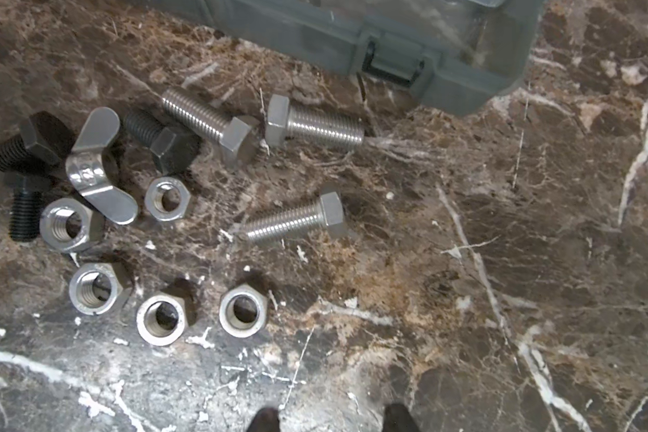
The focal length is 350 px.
from the camera's view, the silver screw located at x=271, y=226 is, relative to the black screw located at x=28, y=185, on the right.
As seen in the photo, from the silver nut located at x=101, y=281 the gripper is off to the right.
The vertical direction in the picture that takes the silver nut to the black screw located at x=28, y=185 is up.
